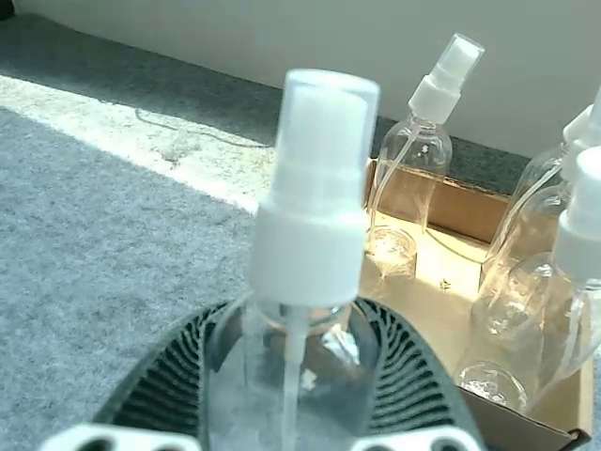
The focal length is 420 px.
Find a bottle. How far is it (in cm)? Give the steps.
Position in the image: (416, 146)
Endpoints: (381, 270), (449, 43)
Apparent size = sqrt((449 - 381)**2 + (270 - 43)**2) = 237 px
Actual size ~ 14.3 cm
Distance = focal length * actual size / apparent size = 420 * 14.3 / 237 = 25.3 cm
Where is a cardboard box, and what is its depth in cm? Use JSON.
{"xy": [435, 301], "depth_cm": 26.7}
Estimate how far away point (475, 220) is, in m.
0.305
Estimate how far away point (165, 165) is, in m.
0.358
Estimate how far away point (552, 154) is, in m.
0.230
